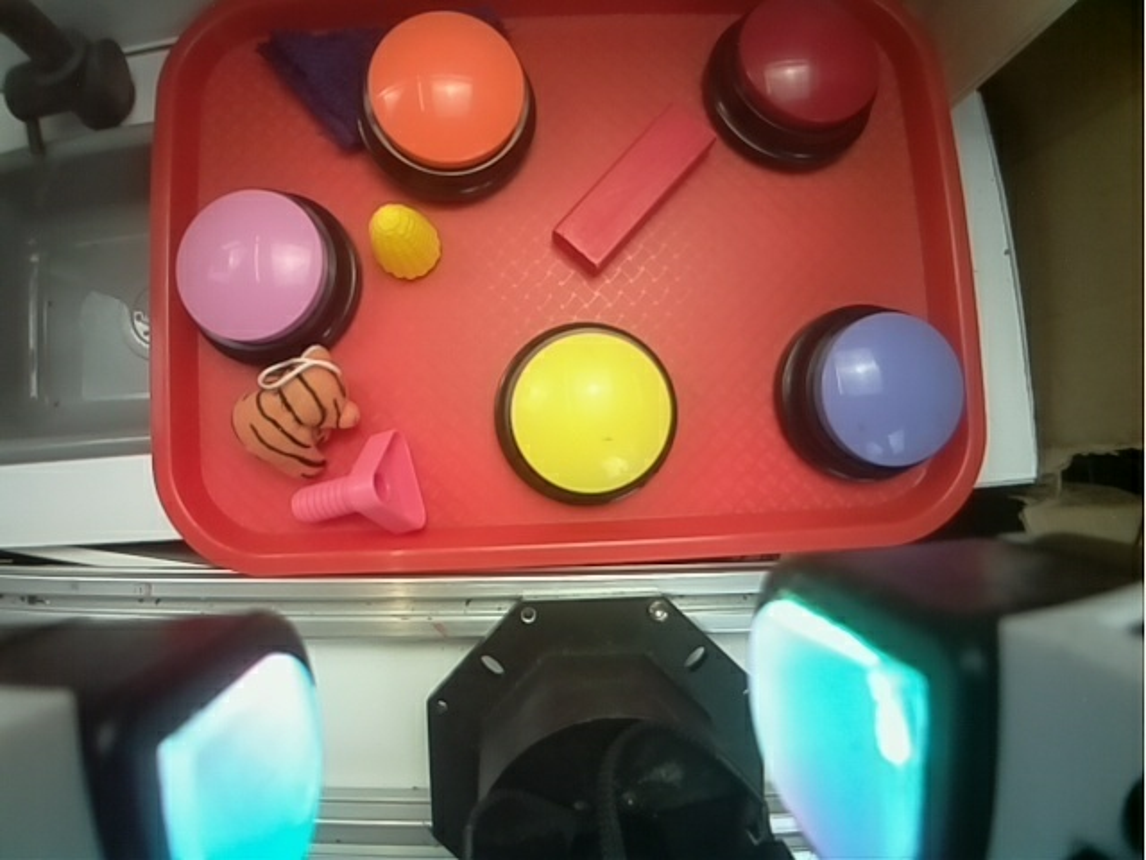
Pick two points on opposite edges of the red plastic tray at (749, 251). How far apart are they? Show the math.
Physical span ≈ 40.9 cm
Edge pixels: (153, 287), (971, 287)
Span in the image = 971 - 153 = 818 px
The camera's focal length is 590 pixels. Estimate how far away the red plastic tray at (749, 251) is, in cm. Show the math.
Distance = focal length * physical span / span in the image = 590 * 40.9 / 818 = 29.5 cm
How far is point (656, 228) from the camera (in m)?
0.296
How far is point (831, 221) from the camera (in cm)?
29.7
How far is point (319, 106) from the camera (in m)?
0.296
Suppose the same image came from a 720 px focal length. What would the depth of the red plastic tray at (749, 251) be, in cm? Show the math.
Distance = focal length * physical span / span in the image = 720 * 40.9 / 818 = 36.0 cm
